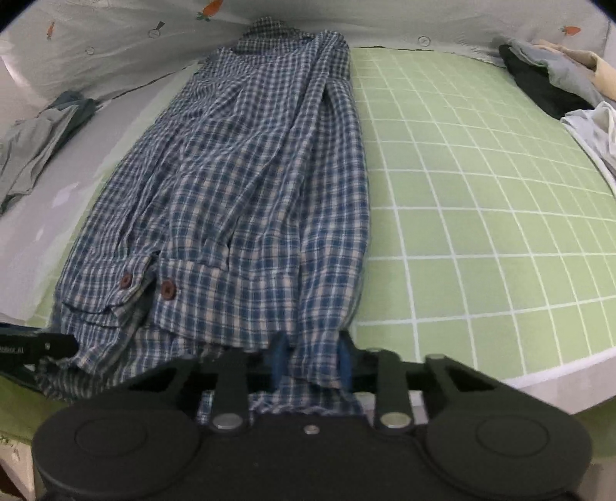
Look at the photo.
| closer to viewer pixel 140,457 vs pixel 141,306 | pixel 140,457 |
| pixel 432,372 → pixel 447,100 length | 37.2 centimeters |
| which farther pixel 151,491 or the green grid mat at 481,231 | the green grid mat at 481,231 |
